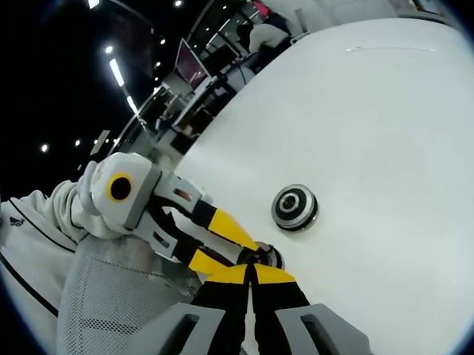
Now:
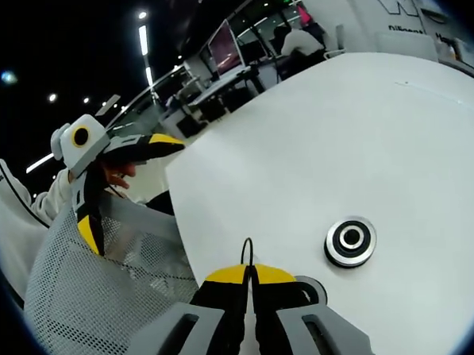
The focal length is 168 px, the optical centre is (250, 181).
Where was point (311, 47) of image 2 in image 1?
[277, 37]
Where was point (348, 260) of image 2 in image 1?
[292, 222]
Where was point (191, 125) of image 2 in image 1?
[183, 141]
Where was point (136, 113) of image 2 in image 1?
[129, 143]
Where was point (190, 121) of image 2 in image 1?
[182, 137]
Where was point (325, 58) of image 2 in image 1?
[291, 45]
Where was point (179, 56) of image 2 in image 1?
[156, 78]
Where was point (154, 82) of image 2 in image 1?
[138, 109]
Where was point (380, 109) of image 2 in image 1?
[330, 82]
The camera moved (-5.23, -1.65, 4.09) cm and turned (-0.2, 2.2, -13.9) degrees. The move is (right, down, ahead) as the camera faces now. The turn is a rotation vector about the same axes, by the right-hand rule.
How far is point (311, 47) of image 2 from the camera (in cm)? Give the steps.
Match in image 1: (277, 37)
Lens distortion: too large to triangulate
Estimated depth ≈ 140.6 cm
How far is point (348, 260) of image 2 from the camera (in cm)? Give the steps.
Match in image 1: (292, 222)
Lens distortion: too large to triangulate
Estimated depth ≈ 9.6 cm
